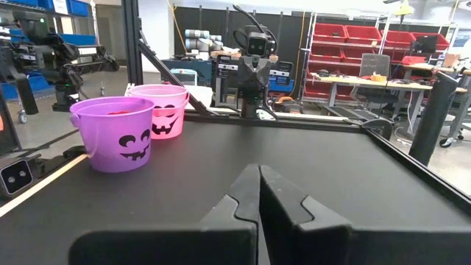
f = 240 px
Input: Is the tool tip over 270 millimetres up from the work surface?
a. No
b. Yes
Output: a. No
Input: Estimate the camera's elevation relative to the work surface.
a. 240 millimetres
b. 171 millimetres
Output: a. 240 millimetres
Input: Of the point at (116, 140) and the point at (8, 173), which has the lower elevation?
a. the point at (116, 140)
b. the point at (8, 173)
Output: b. the point at (8, 173)
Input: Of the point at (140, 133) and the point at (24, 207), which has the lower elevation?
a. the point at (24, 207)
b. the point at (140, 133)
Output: a. the point at (24, 207)
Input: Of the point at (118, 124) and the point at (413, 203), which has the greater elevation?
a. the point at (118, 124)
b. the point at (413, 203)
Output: a. the point at (118, 124)
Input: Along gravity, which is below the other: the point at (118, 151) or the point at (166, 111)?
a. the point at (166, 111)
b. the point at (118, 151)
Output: b. the point at (118, 151)
